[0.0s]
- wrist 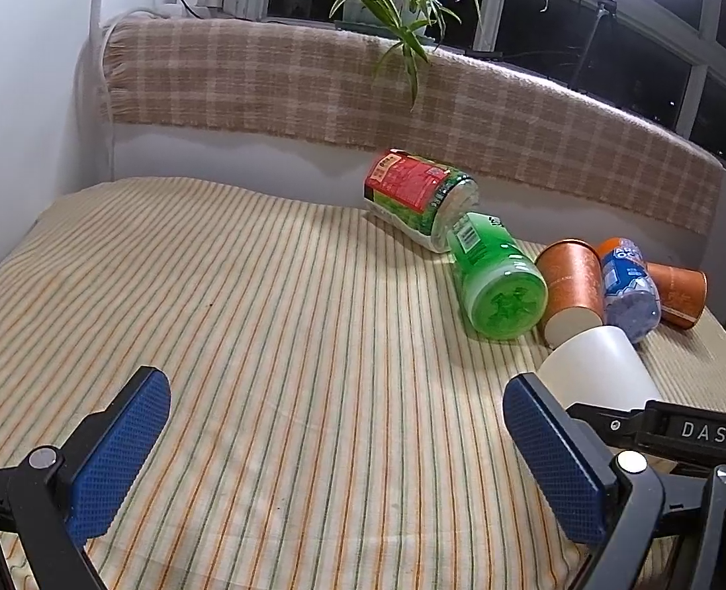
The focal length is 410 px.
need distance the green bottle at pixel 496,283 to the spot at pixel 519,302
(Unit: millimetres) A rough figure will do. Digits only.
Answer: 28
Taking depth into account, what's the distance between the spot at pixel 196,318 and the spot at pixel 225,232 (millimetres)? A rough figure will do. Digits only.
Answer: 126
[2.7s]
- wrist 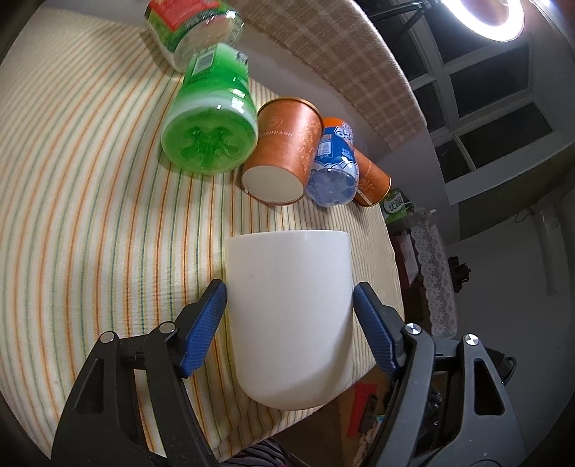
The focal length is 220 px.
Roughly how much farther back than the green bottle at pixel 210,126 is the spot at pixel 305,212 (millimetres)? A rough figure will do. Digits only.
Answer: 128
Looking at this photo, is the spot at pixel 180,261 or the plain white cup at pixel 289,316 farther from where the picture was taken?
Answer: spot at pixel 180,261
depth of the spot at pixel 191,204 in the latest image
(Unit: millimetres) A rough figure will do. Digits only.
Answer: 143
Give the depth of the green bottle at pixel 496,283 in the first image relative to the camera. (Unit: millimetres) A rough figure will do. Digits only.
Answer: 282
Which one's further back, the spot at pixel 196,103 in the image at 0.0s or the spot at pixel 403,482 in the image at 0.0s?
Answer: spot at pixel 196,103 in the image at 0.0s
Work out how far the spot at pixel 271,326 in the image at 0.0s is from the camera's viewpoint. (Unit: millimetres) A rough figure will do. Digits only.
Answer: 278
